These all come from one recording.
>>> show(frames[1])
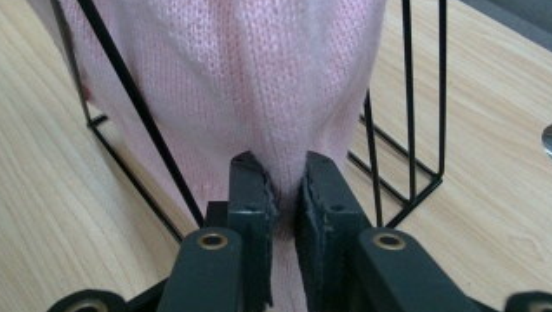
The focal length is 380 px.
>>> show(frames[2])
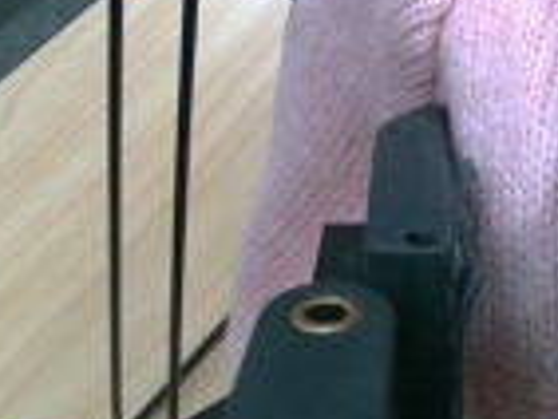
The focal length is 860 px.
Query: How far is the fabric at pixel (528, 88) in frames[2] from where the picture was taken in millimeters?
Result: 92 mm
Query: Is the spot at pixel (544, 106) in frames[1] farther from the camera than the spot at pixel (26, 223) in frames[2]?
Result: No
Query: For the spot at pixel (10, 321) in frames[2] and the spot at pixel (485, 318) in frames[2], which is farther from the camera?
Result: The spot at pixel (10, 321) in frames[2]
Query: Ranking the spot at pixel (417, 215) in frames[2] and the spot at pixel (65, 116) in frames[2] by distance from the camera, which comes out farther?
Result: The spot at pixel (65, 116) in frames[2]
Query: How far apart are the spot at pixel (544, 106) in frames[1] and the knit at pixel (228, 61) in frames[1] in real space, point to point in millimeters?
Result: 315 mm
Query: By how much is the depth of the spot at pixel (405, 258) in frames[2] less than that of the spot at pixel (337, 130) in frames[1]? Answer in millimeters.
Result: 49 mm
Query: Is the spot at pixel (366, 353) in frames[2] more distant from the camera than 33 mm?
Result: Yes
